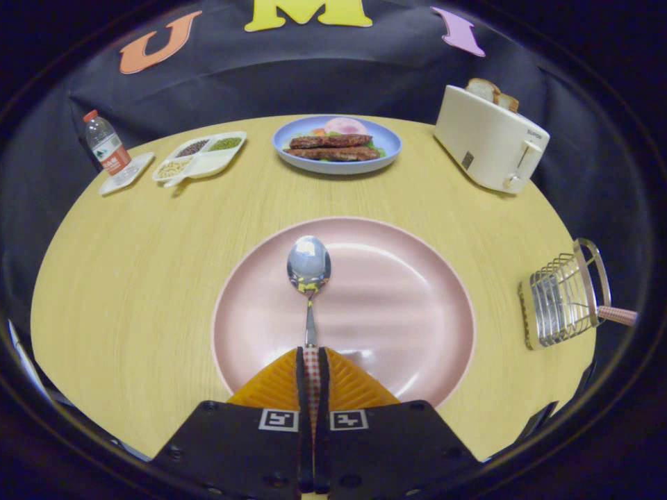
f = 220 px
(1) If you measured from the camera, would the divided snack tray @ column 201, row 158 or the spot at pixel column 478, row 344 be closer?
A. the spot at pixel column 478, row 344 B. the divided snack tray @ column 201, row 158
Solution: A
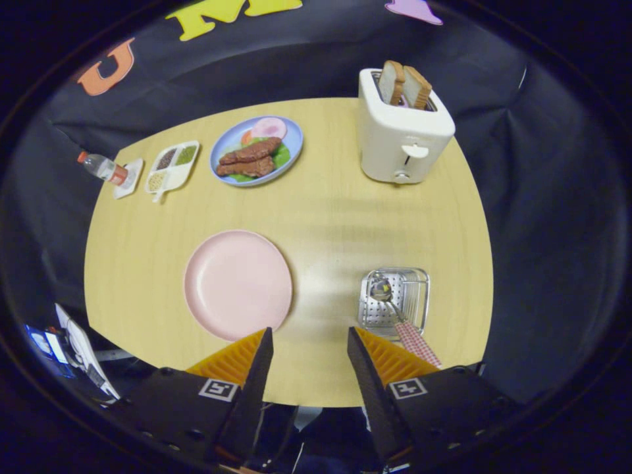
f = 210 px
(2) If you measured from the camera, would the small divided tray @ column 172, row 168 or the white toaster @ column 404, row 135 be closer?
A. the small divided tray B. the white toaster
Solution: B
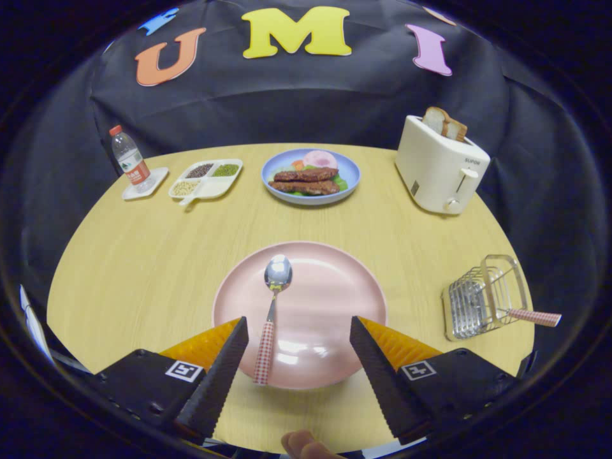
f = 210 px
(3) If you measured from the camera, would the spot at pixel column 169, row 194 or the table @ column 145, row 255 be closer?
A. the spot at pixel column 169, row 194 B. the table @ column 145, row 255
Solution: B
